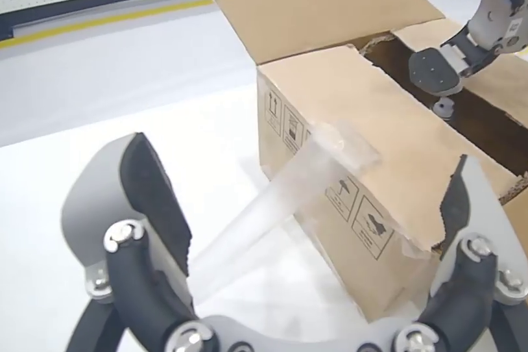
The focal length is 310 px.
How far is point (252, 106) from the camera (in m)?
0.52
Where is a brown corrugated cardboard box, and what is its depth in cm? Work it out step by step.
Location: (332, 43)
Opposite edges: (366, 315), (521, 60)
Size in the image = sqrt((521 - 366)^2 + (315 - 60)^2) = 298 px
Physical size ≈ 32.2 cm
Depth = focal length * physical size / size in the image = 310 * 32.2 / 298 = 33.5 cm
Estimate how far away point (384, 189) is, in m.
0.22
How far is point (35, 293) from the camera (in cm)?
29.1
